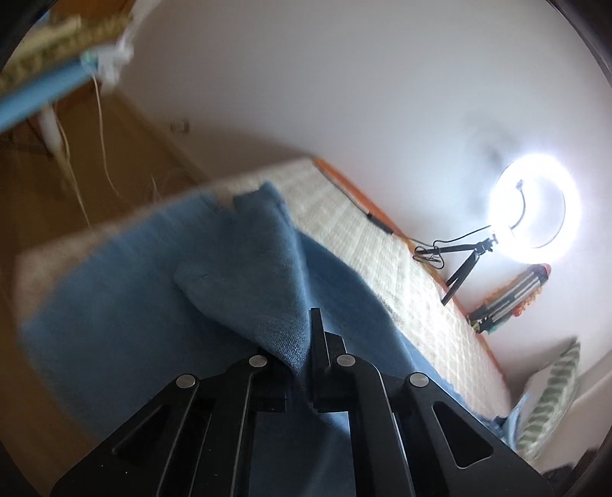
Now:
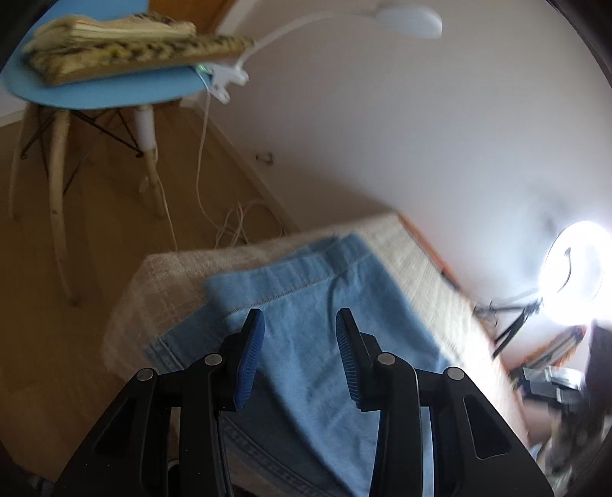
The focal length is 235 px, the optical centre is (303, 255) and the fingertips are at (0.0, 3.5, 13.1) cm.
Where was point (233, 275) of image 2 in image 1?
[84, 258]
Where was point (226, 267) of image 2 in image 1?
[78, 253]
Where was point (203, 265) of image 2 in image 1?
[59, 256]
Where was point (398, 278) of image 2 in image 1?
[297, 225]
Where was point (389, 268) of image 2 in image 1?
[287, 216]
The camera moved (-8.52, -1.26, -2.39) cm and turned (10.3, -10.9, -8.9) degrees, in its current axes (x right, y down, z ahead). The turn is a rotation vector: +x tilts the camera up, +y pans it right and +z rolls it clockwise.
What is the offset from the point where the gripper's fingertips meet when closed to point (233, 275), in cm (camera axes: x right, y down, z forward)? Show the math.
In image 1: (84, 258)
Lens distortion: too large to triangulate
Depth by eye: about 15.5 cm
Right of the camera: about -4.8 cm
Down from the camera: about 1.3 cm
Offset = (right, down, depth) - fingertips = (-4.8, 1.3, 15.5) - (0.0, 3.5, 13.1) = (-4.8, -2.2, 2.4) cm
Between the fingers? no
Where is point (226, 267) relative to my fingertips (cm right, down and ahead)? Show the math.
In image 1: (78, 253)
Lens distortion: too large to triangulate
Depth by eye: about 16.6 cm
Right of the camera: about -5.7 cm
Down from the camera: about 0.9 cm
Offset = (right, down, depth) - fingertips = (-5.7, 0.9, 16.6) - (0.0, 3.5, 13.1) = (-5.7, -2.6, 3.5) cm
Between the fingers? no
